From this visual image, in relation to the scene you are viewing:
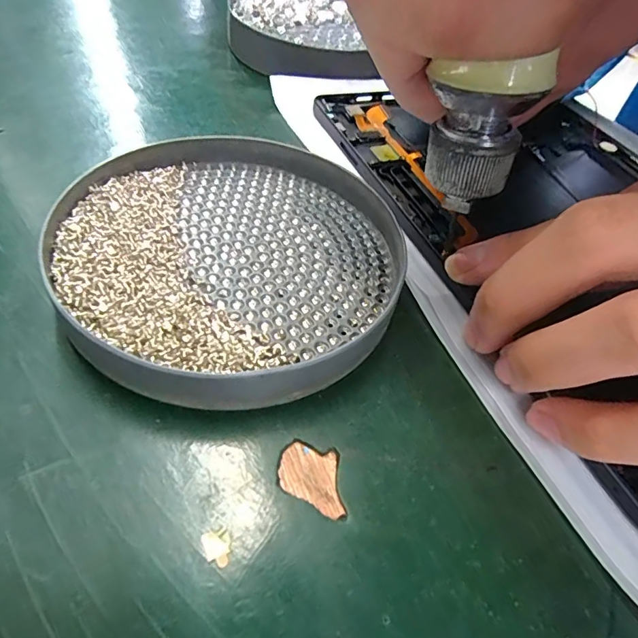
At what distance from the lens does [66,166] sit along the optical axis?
193 millimetres

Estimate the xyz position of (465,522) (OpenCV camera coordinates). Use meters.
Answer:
(0.038, 0.053, 0.120)

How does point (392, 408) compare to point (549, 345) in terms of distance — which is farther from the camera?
point (392, 408)

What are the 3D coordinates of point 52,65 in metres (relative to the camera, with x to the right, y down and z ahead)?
(-0.146, -0.138, 0.252)

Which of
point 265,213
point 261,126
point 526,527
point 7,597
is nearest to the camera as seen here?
point 7,597

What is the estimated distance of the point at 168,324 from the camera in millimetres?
133

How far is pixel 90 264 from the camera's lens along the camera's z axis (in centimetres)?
14.2

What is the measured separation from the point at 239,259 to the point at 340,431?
0.07 metres

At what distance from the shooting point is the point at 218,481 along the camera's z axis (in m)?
0.12

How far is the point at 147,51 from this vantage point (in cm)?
27.3

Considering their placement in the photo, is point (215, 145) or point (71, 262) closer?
point (71, 262)

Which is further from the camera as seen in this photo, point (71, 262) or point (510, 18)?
point (71, 262)

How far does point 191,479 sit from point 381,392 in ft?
0.20

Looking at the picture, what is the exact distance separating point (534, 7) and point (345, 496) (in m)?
0.12

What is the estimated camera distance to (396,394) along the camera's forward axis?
0.466 feet

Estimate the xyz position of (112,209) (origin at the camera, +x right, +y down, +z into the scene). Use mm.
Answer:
(-72, -38, 160)

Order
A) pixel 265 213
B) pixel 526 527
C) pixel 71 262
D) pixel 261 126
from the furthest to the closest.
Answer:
pixel 261 126 > pixel 265 213 > pixel 71 262 > pixel 526 527

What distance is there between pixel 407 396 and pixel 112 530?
0.09 meters

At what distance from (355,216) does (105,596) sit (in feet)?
0.47

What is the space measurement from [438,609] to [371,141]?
0.20m

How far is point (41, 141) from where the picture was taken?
20.4cm

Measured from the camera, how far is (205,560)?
0.346 ft

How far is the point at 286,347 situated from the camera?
137 millimetres
